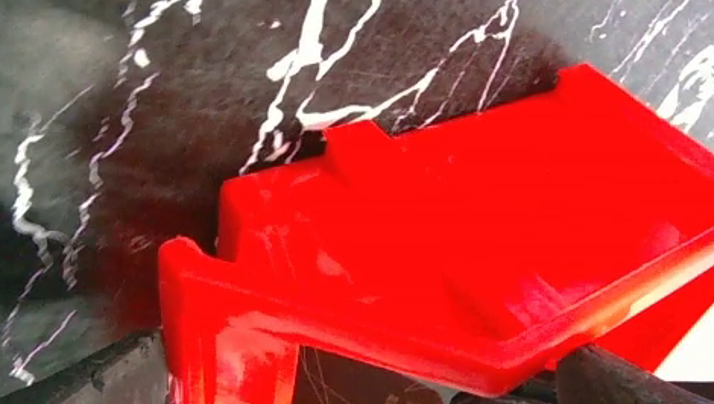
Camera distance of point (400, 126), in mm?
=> 185 mm
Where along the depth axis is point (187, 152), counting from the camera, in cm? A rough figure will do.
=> 14 cm
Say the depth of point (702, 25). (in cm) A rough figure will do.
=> 26 cm
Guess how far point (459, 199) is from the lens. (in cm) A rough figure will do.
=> 17 cm
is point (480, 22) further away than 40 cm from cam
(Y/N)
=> N
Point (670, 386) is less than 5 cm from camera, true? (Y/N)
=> N
